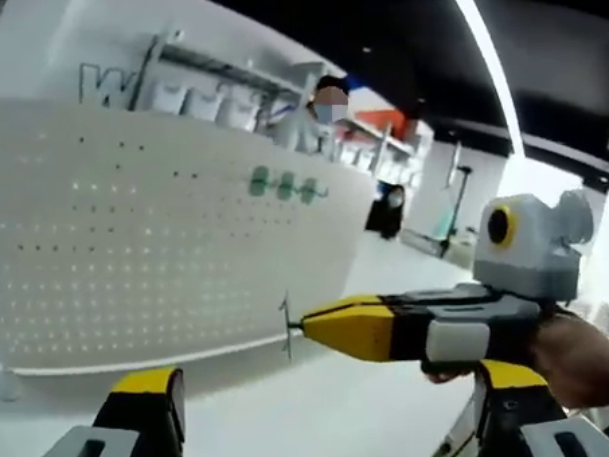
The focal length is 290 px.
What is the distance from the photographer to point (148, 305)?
35.8 centimetres

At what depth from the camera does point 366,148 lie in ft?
12.801

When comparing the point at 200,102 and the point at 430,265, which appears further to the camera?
the point at 200,102

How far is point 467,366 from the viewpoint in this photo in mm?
116

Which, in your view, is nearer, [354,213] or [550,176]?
[354,213]

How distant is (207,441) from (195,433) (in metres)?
0.021

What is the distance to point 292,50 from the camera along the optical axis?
9.641 ft

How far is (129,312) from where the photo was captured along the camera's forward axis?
0.340m

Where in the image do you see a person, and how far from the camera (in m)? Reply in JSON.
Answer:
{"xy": [327, 106], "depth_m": 1.615}

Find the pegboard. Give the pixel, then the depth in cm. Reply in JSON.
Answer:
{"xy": [147, 235], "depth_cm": 33.1}

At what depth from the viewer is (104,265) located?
29.9cm

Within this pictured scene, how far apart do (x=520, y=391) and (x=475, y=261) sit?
0.128 metres

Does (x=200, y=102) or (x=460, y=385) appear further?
(x=200, y=102)

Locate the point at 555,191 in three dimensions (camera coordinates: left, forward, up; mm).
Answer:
(-4727, 3819, 750)

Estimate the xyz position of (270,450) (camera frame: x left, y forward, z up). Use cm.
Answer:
(5.2, 29.7, -29.7)

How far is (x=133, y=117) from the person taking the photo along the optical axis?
27.0 centimetres

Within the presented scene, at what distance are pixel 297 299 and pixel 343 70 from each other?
12.518ft

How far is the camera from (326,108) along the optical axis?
161.8 centimetres

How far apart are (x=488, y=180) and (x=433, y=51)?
3.142m
